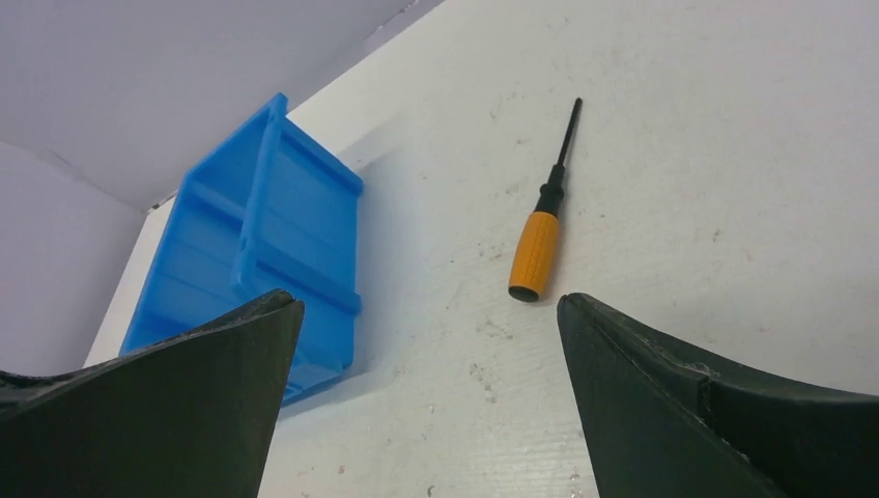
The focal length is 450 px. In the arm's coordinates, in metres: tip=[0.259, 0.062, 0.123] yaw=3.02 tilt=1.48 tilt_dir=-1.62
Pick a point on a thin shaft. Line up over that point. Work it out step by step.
Thin shaft: at (568, 134)
Spot straight below the gripper: (574, 388)
Gap right in the picture ~ 0.026 m
Gap up in the picture ~ 0.173 m
Picture right, in the arm's axes = (cos(yaw), sin(yaw)) = (cos(3.02), sin(3.02)) = (-0.993, 0.121)
Picture up, in the arm's axes = (-sin(yaw), cos(yaw)) = (-0.121, -0.993)
Move = gap right * picture right + gap up * picture up = 0.026 * (-0.993, 0.121) + 0.173 * (-0.121, -0.993) = (-0.047, -0.169) m
Goal = tip + move = (0.259, 0.062) + (-0.047, -0.169) = (0.212, -0.107) m
Length of the move = sqrt((-0.047)**2 + (-0.169)**2) = 0.175 m
Lined up already (within 0.02 m)? 0.175 >= 0.02, so no
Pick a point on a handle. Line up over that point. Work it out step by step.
Handle: at (536, 254)
Spot straight below the gripper: (574, 388)
Gap right in the picture ~ -0.003 m
Gap up in the picture ~ 0.075 m
Picture right, in the arm's axes = (cos(yaw), sin(yaw)) = (cos(3.02), sin(3.02)) = (-0.993, 0.121)
Picture up, in the arm's axes = (-sin(yaw), cos(yaw)) = (-0.121, -0.993)
Move = gap right * picture right + gap up * picture up = -0.003 * (-0.993, 0.121) + 0.075 * (-0.121, -0.993) = (-0.006, -0.075) m
Goal = tip + move = (0.259, 0.062) + (-0.006, -0.075) = (0.253, -0.013) m
Length of the move = sqrt((-0.006)**2 + (-0.075)**2) = 0.075 m
Lined up already (within 0.02 m)? 0.075 >= 0.02, so no
